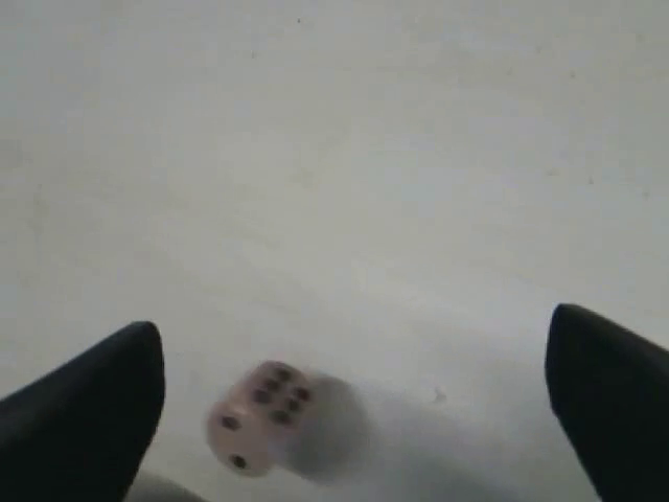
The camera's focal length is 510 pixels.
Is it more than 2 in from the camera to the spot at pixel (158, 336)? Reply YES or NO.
YES.

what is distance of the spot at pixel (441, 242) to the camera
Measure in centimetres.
21.1 cm.

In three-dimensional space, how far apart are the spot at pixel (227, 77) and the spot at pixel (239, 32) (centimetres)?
3.0 cm.

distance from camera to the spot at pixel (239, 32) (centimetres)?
30.3 cm.

